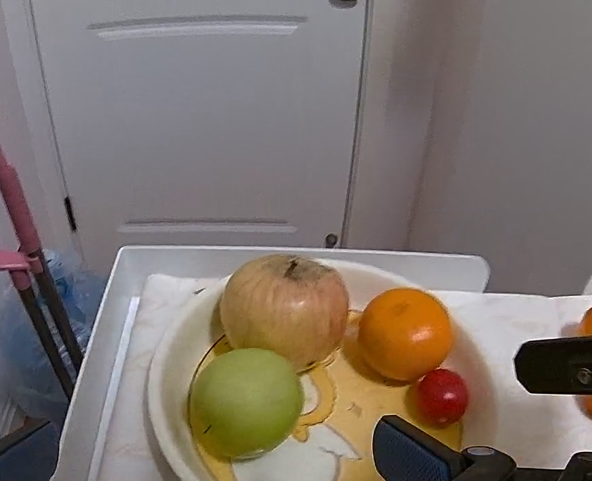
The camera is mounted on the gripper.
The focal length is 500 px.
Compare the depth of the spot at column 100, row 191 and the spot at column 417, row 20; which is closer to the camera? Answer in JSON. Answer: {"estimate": "spot at column 417, row 20"}
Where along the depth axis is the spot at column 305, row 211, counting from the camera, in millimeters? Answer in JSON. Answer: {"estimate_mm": 1369}
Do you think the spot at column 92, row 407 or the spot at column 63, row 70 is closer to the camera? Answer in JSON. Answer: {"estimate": "spot at column 92, row 407"}
